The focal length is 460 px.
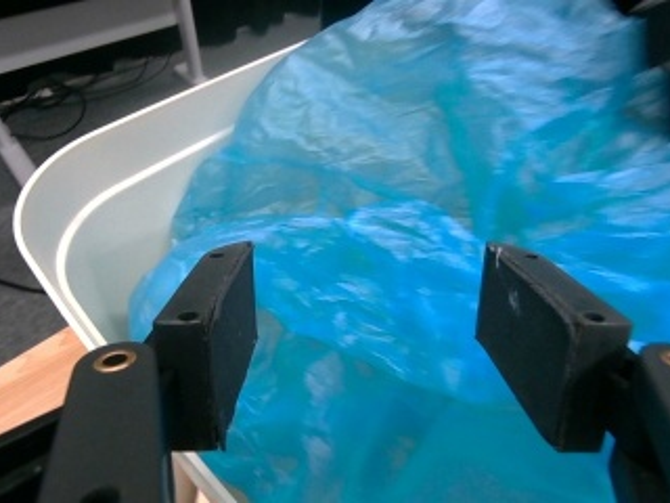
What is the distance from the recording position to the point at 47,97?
1.744m

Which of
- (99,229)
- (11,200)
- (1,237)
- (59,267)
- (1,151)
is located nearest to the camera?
(59,267)

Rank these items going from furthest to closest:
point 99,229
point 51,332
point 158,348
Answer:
point 51,332 > point 99,229 > point 158,348

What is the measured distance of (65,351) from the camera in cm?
41.0

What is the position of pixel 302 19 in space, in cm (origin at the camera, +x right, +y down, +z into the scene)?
(-17.0, -119.7, 234.1)

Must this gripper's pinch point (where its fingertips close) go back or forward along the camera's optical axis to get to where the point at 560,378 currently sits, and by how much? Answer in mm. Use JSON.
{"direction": "back", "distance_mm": 42}

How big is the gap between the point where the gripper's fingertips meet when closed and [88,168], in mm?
99

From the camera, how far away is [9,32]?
138.0 cm

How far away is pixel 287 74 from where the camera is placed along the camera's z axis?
0.615ft

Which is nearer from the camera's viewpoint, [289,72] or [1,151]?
[289,72]

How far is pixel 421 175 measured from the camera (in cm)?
18.4

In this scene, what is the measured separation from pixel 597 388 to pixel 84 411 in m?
0.074

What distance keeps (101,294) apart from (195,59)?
6.173ft

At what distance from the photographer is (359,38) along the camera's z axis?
0.204 m

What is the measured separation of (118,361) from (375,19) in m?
0.193

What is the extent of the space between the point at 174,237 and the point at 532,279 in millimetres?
140

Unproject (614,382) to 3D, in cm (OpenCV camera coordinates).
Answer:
(4.2, 2.0, 6.9)

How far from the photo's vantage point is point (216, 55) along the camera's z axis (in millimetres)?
2049

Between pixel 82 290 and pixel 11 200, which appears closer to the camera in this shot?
pixel 82 290

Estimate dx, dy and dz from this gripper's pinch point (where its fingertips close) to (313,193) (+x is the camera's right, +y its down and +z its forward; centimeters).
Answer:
(-1.5, -3.0, 6.4)

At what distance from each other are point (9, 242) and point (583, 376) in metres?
1.549

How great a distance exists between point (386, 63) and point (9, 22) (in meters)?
1.675

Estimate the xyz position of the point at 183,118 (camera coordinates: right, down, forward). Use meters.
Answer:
(-0.055, -0.048, 0.164)

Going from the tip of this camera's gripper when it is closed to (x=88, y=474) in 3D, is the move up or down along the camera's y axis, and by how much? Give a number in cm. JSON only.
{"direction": "down", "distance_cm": 1.6}

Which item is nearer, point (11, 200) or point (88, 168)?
point (88, 168)

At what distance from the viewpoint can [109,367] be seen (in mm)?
65

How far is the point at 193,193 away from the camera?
0.178m
